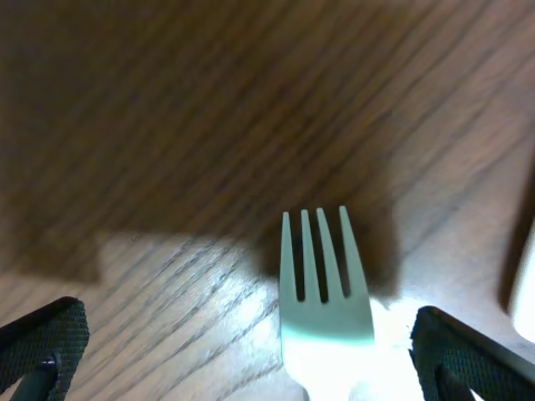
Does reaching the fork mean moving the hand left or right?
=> Right.
